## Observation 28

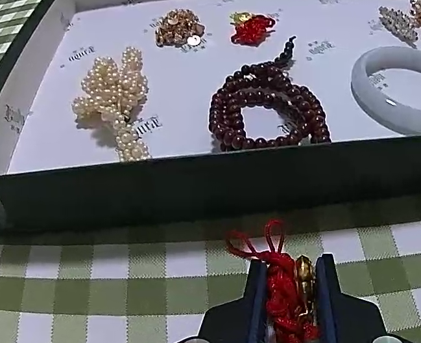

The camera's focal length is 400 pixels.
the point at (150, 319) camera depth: 12.8 centimetres
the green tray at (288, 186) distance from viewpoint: 14.0 centimetres
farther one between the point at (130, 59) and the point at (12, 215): the point at (130, 59)
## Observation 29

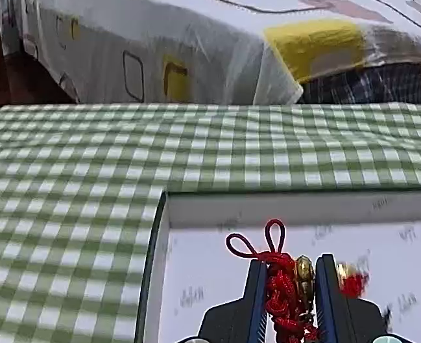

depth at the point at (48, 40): 141.3 centimetres
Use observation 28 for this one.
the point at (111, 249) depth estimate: 14.8 centimetres
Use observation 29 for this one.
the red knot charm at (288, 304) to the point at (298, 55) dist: 52.1 centimetres
